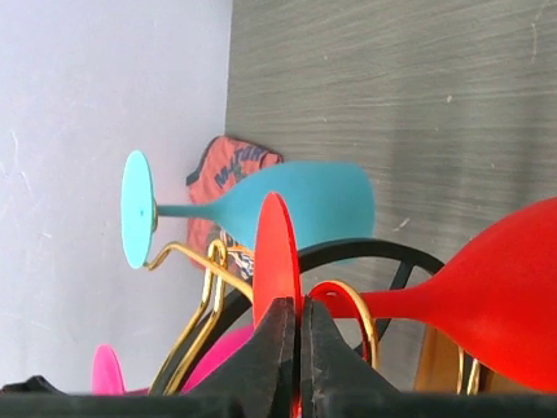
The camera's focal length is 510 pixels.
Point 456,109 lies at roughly 0.43 m from the camera.
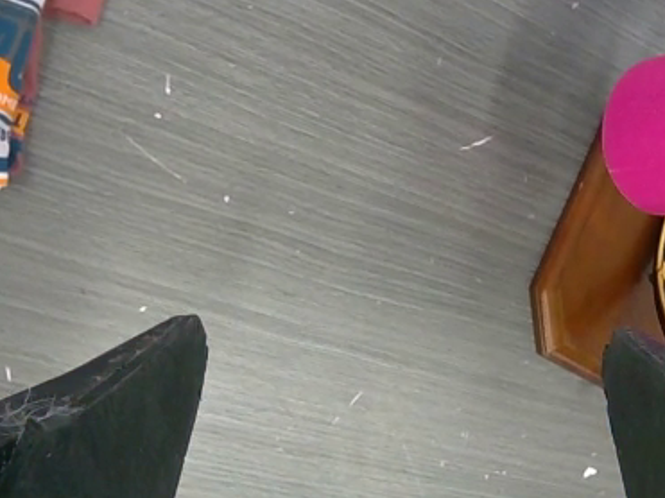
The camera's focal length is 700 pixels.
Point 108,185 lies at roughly 0.38 m from the camera.
